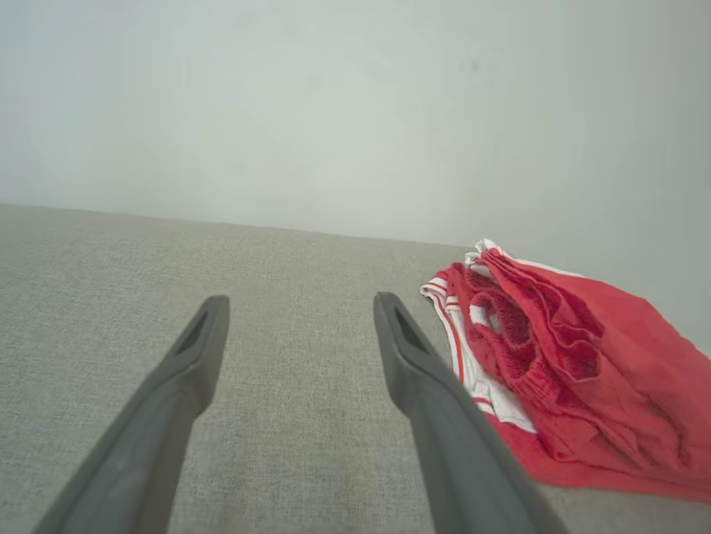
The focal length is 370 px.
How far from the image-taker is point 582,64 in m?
0.568

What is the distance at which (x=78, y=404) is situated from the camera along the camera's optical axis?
0.182m

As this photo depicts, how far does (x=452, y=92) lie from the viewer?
56.5 cm

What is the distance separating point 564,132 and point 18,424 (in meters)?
0.732

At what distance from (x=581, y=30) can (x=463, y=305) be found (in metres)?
0.480

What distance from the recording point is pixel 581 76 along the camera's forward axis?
0.576m

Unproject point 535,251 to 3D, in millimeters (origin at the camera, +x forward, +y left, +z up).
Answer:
(699, -325, 28)

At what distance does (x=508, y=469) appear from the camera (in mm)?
62

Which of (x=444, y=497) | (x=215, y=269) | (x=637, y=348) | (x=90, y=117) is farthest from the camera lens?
(x=90, y=117)

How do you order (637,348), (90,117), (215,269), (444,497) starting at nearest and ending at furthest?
(444,497)
(637,348)
(215,269)
(90,117)

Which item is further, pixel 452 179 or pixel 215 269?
pixel 452 179

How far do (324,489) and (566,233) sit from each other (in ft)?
2.191

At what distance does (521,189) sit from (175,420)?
67.5 cm

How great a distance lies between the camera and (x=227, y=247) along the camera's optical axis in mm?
375

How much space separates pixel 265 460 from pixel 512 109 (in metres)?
0.598

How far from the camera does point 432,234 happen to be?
0.664 metres

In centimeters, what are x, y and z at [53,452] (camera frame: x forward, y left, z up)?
(15.9, 15.3, -9.4)

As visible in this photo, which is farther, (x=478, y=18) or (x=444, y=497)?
(x=478, y=18)

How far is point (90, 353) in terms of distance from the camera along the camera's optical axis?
0.697ft

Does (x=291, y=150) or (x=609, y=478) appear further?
(x=291, y=150)

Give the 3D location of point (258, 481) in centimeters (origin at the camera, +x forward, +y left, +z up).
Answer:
(17.3, 4.9, -10.9)

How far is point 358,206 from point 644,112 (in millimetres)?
460

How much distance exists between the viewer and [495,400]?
0.755ft
